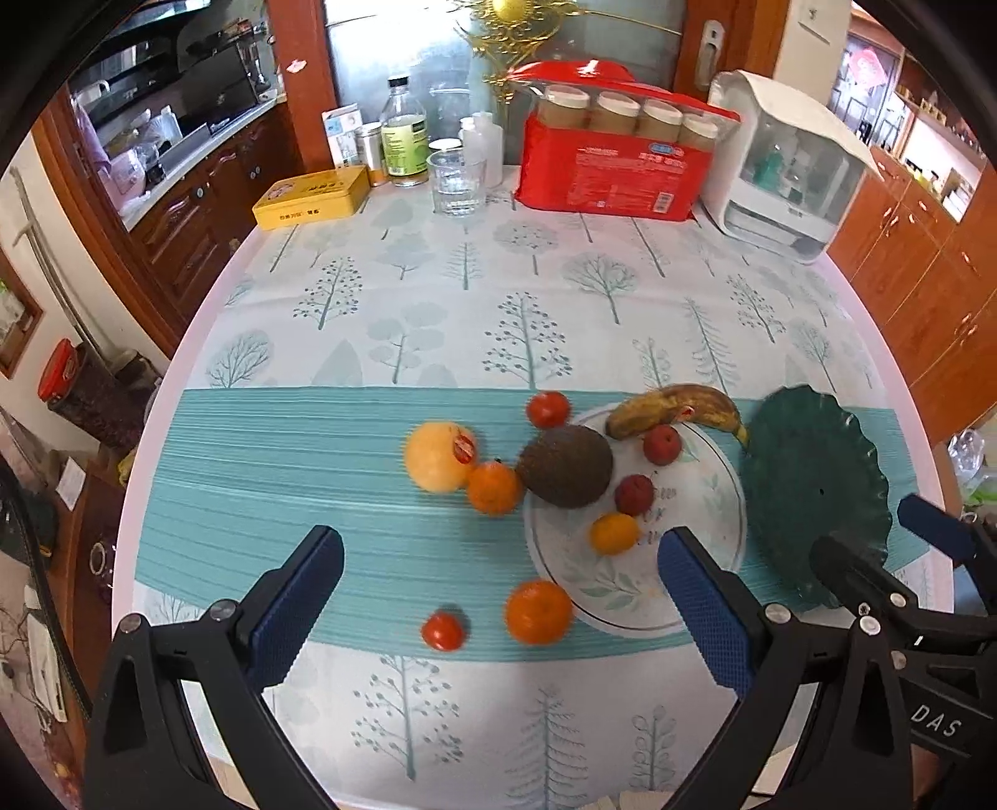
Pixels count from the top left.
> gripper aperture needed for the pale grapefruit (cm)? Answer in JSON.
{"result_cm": 5.5}
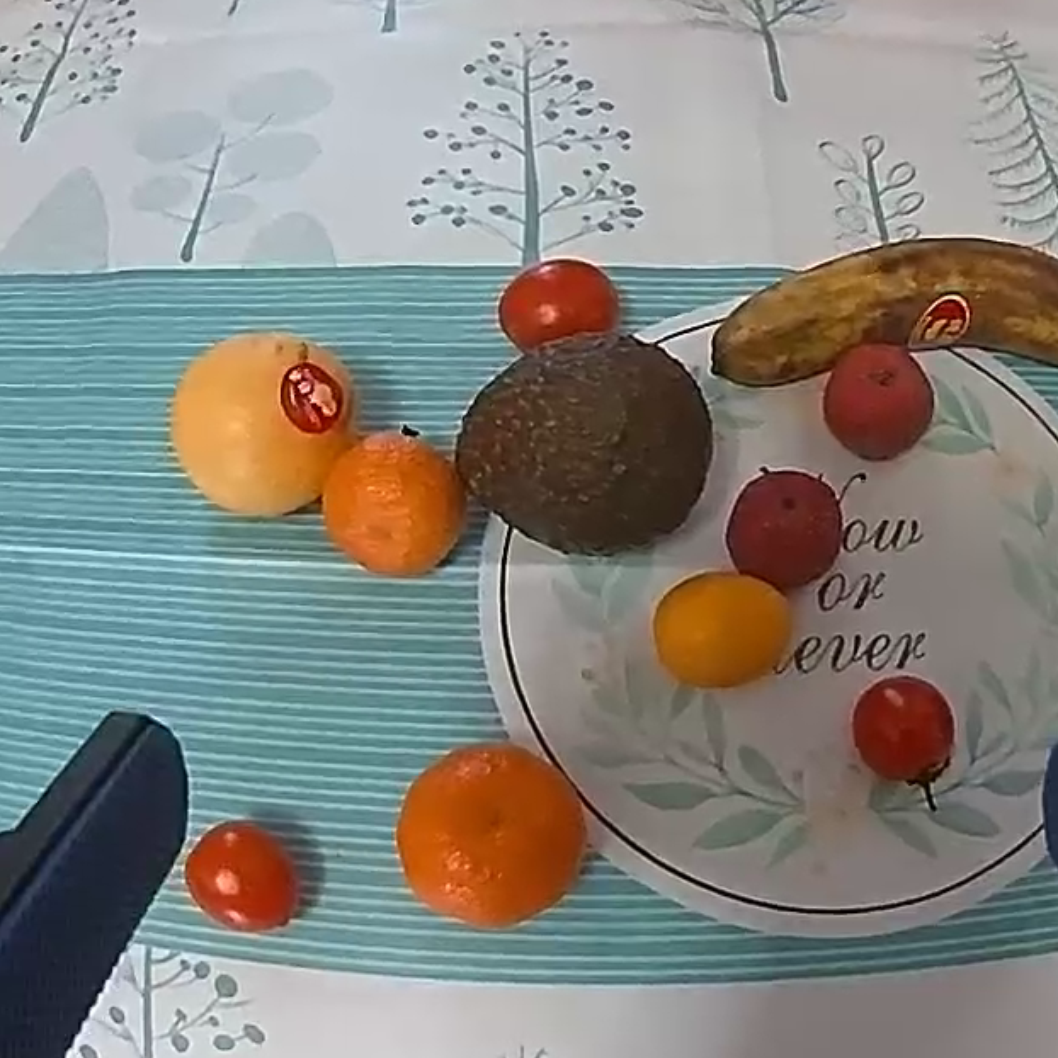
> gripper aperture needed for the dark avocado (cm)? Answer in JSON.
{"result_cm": 6.5}
